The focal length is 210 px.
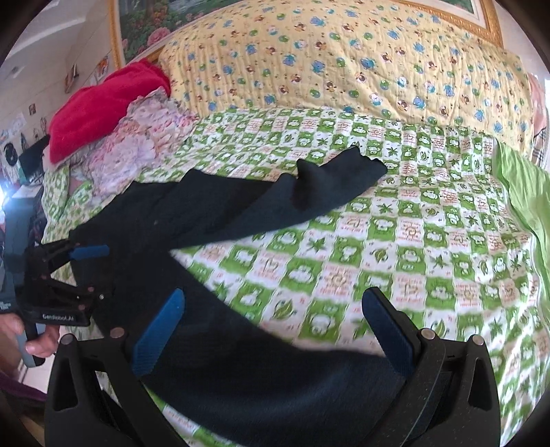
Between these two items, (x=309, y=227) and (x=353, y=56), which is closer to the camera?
(x=309, y=227)

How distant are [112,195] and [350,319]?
23.87 inches

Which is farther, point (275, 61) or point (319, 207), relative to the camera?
point (275, 61)

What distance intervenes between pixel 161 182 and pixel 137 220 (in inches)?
4.87

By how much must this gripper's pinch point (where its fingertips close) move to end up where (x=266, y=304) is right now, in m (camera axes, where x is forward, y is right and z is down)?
(0.091, -0.008, 0.048)

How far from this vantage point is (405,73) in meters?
0.343

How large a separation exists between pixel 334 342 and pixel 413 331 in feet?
0.429

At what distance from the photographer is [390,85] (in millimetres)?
381

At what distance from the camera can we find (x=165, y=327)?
7.9 centimetres

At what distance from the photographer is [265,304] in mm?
219

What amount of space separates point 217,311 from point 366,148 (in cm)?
42.8

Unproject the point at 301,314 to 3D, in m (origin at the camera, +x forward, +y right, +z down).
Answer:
(0.205, 0.029, 0.091)

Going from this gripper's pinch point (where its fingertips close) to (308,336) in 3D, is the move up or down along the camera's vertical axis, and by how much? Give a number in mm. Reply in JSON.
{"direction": "down", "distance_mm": 71}

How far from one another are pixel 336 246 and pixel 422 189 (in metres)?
0.212

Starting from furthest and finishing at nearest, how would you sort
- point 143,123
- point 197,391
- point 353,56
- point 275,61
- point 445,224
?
point 143,123, point 275,61, point 353,56, point 445,224, point 197,391

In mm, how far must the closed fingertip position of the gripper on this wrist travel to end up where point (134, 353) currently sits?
92

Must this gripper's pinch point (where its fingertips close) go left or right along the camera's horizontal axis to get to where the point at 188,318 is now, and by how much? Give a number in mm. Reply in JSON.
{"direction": "left", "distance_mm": 97}

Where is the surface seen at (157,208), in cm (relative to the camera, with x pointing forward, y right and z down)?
(36.2, -22.1, -3.5)

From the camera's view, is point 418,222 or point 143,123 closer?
point 418,222

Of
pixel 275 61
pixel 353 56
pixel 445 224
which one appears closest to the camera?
pixel 445 224

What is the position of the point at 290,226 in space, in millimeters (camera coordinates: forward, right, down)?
(305, 25, -1)

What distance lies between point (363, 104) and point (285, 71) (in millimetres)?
225

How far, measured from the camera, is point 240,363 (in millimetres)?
167

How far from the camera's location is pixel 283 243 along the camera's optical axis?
285mm

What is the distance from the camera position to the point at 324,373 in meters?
0.137

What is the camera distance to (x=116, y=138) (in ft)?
1.645

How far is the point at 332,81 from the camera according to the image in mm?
435
